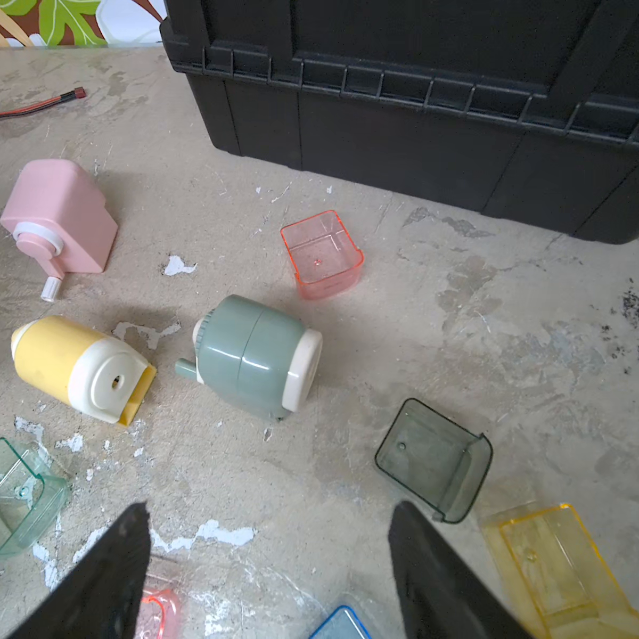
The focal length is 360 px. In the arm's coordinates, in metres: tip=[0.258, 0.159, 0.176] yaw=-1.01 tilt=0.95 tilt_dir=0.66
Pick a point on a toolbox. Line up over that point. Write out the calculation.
Toolbox: at (477, 83)
Where the gripper would land: (302, 519)
Offset right in the picture ≈ 0.125 m
Offset up in the picture ≈ 0.230 m
Picture right, in the arm's axes = (cos(yaw), sin(yaw)) = (cos(-1.01), sin(-1.01)) = (0.532, -0.847)
Picture up, in the arm's axes = (-sin(yaw), cos(yaw)) = (0.847, 0.532)
Move = offset right * picture right + offset up * picture up = 0.125 * (0.532, -0.847) + 0.230 * (0.847, 0.532) = (0.261, 0.016) m
New position = tip + move = (0.258, 0.159) + (0.261, 0.016) = (0.519, 0.175) m
Length of the move = sqrt(0.261^2 + 0.016^2) = 0.261 m
Lined up to begin with (within 0.02 m)? 0.261 >= 0.02, so no
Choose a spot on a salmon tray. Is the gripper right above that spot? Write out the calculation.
Salmon tray: at (322, 254)
Where the gripper would land: (302, 519)
Offset right in the picture ≈ 0.027 m
Offset up in the picture ≈ 0.198 m
Picture right, in the arm's axes = (cos(yaw), sin(yaw)) = (cos(-1.01), sin(-1.01)) = (0.532, -0.847)
Picture up, in the arm's axes = (-sin(yaw), cos(yaw)) = (0.847, 0.532)
Move = offset right * picture right + offset up * picture up = 0.027 * (0.532, -0.847) + 0.198 * (0.847, 0.532) = (0.182, 0.082) m
New position = tip + move = (0.258, 0.159) + (0.182, 0.082) = (0.440, 0.241) m
Length of the move = sqrt(0.182^2 + 0.082^2) = 0.200 m
Lined up (within 0.02 m)? 0.200 >= 0.02, so no
